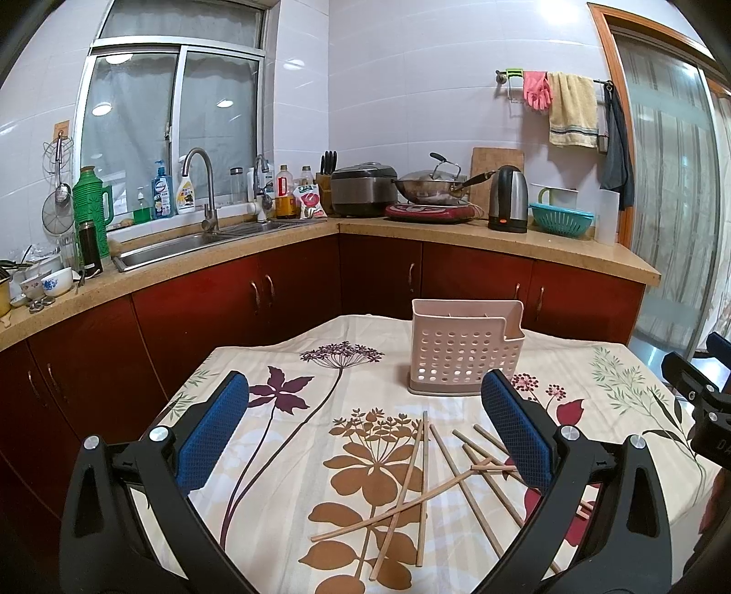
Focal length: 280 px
how about the point at (395, 393), is it farther than 30 centimeters from the camera
True or false?
=> True
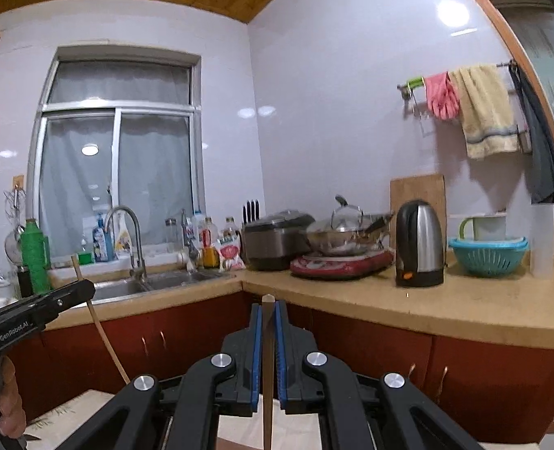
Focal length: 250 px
how about the point at (213, 91), is it farther than 80 centimeters from the camera
True or false?
=> True
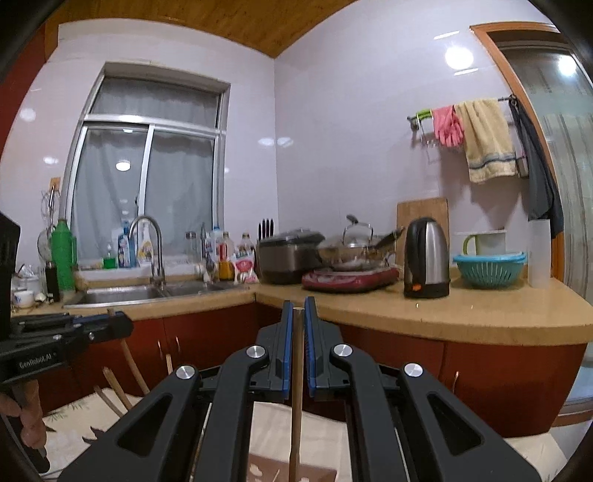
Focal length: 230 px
how about the point at (249, 121), is it farther than 200 centimeters from the camera
True or false?
=> False
